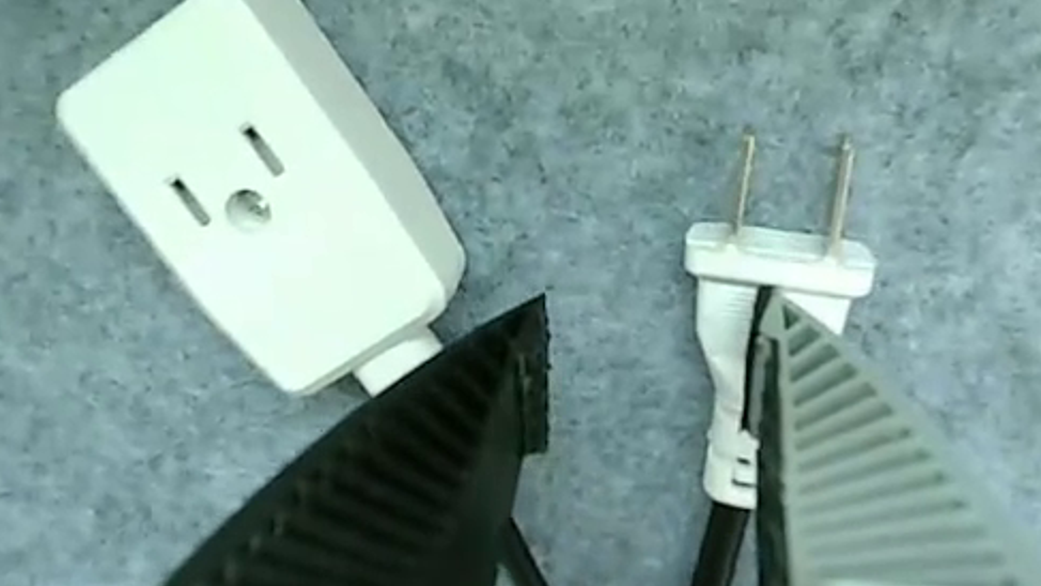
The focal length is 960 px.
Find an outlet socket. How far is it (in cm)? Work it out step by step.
Location: (257, 182)
Edge pixels: (150, 27), (397, 343)
Span in pixels = sqrt((397 - 150)**2 + (343 - 27)**2) = 401 px
Physical span ~ 5.0 cm
Distance from the camera = focal length * physical span / span in pixels = 960 * 5.0 / 401 = 12.0 cm
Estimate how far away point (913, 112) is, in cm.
12.9
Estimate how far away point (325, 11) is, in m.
0.137
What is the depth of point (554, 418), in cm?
14.3
